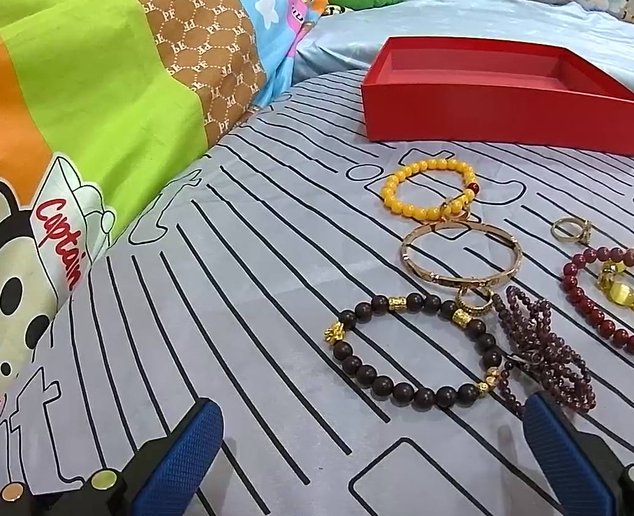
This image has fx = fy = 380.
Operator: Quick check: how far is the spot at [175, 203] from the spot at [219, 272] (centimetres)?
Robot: Best guess: 9.9 centimetres.
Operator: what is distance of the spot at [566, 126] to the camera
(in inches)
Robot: It's 9.4 inches away.
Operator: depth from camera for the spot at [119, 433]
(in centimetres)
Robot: The spot at [119, 433] sits about 14.2 centimetres away.
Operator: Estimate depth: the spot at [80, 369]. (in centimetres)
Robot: I'd estimate 17.4 centimetres.
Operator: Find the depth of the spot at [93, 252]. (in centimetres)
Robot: Estimated at 27.5 centimetres.
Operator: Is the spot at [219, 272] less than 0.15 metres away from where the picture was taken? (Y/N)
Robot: N.
